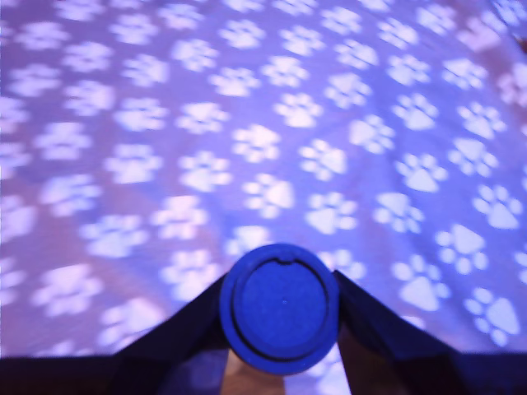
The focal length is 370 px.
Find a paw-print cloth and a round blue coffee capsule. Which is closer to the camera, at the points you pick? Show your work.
Paw-print cloth: at (182, 135), depth ≈ 26.7 cm
Round blue coffee capsule: at (278, 298), depth ≈ 10.2 cm
Depths: 10.2 < 26.7
Closer: round blue coffee capsule
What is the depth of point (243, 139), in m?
0.27
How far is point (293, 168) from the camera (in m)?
0.26
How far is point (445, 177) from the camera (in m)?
0.26
